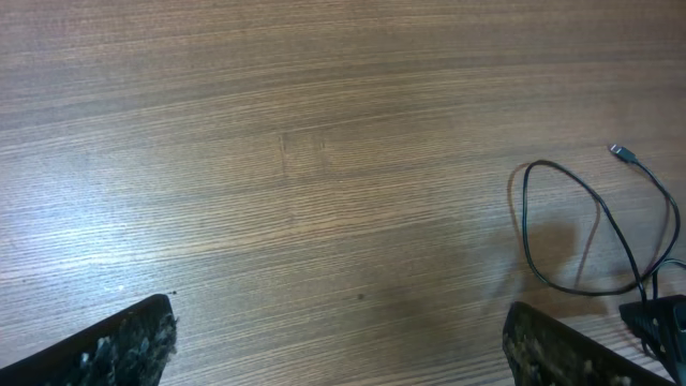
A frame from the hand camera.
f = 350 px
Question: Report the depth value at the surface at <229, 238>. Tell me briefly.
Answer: The distance from the camera to the surface at <229, 238> is 0.296 m.

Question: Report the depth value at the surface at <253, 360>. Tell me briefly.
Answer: The distance from the camera to the surface at <253, 360> is 0.280 m.

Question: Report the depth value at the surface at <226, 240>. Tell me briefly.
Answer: The distance from the camera to the surface at <226, 240> is 0.296 m.

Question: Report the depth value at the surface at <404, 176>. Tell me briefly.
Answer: The distance from the camera to the surface at <404, 176> is 0.332 m.

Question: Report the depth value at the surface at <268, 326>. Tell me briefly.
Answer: The distance from the camera to the surface at <268, 326> is 0.287 m.

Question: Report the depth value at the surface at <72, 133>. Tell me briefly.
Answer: The distance from the camera to the surface at <72, 133> is 0.294 m.

